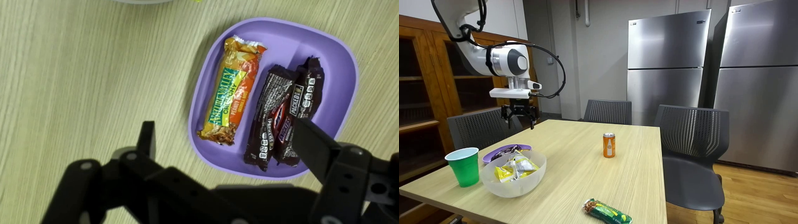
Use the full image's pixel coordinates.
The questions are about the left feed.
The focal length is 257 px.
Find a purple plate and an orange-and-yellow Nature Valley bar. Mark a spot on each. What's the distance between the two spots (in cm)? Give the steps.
Purple plate: at (279, 49), depth: about 30.3 cm
Orange-and-yellow Nature Valley bar: at (230, 93), depth: about 28.5 cm
Gap in the image plane: about 8.1 cm
Depth gap = 30.3 - 28.5 = 1.8 cm
Total distance = sqrt(gap in the image plane^2 + depth gap^2) = sqrt(8.1^2 + 1.8^2) = 8.3 cm
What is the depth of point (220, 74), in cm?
28.3
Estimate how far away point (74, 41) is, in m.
0.28
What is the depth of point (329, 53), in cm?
29.9
